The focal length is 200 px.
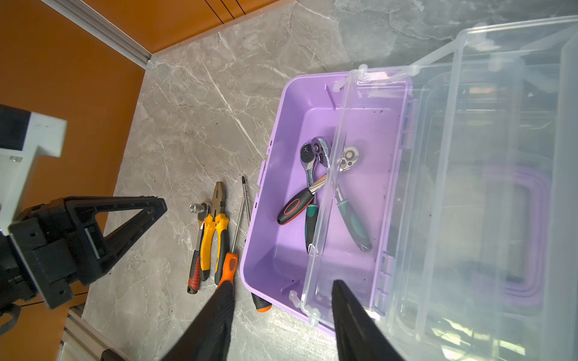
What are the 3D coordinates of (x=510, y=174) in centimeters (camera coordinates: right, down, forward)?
(24.2, 0.0, 21.5)

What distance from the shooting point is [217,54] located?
1.613 feet

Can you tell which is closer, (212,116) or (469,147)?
(469,147)

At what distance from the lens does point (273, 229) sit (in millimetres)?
303

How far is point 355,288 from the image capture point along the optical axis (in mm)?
255

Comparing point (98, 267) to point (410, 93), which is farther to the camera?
point (410, 93)

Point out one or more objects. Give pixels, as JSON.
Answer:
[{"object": "purple handle", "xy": [531, 234]}, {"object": "clear tray", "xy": [312, 297]}]

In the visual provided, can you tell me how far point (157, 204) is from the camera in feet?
0.751

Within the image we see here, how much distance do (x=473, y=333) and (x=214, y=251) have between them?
35.7cm

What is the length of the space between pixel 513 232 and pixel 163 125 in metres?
0.656

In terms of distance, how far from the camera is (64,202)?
164mm

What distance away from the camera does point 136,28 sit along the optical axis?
591mm

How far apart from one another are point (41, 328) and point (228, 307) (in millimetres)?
778

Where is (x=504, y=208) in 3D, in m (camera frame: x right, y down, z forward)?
(0.232, 0.033, 0.211)

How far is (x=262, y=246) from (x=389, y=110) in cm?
25.1

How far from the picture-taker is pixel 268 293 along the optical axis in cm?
23.8

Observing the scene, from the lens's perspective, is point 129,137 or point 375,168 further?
point 129,137

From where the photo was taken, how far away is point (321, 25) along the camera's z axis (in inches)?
14.59
